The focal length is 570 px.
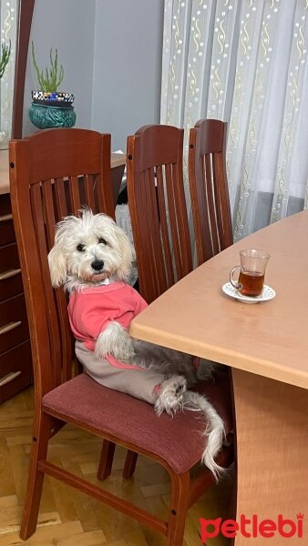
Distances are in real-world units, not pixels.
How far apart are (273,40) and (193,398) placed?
5.81 feet

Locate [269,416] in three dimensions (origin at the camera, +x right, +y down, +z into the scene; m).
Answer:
(0.24, 0.30, 1.21)

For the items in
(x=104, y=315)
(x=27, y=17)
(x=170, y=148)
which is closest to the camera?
(x=104, y=315)

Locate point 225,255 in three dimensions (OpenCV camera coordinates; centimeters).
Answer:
(18, -4, 140)

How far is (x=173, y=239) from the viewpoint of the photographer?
1734mm

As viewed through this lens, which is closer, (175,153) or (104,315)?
(104,315)

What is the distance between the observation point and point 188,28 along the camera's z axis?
264 centimetres

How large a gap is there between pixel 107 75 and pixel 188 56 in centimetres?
57

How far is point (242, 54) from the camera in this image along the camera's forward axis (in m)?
2.52

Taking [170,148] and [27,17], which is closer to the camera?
[170,148]

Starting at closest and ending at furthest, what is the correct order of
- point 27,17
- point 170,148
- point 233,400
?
point 233,400
point 170,148
point 27,17

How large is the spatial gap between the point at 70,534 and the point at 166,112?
1.97 meters

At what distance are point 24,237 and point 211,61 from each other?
1730mm

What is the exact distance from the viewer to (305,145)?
2.48 m

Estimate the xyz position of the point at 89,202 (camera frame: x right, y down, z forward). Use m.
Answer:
(-0.17, -0.18, 1.47)

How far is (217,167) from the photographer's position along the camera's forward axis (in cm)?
196

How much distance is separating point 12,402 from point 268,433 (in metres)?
1.18

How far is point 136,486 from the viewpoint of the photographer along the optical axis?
1.75m

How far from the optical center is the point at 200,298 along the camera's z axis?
3.65 feet

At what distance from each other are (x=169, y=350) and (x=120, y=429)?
0.27m

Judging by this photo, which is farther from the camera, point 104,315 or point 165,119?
point 165,119

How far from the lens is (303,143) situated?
2.48m

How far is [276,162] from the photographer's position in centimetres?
258
